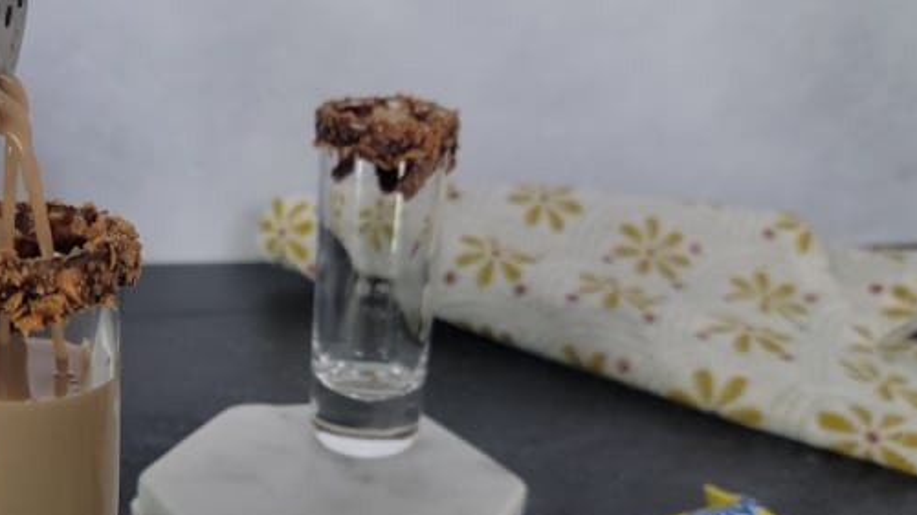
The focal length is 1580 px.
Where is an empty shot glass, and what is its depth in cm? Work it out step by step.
Pixel: (376, 268)
Endpoints: (362, 455), (387, 99)
Apparent size = √((387 − 362)² + (455 − 99)²) = 357 px
Real size ≈ 10.1 cm
Depth = focal length × real size ÷ apparent size = 1580 × 10.1 ÷ 357 = 44.7 cm
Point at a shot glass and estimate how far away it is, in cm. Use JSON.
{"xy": [32, 504], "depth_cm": 32.4}
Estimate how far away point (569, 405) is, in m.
0.524
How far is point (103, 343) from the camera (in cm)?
32.6
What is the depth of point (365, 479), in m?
0.438
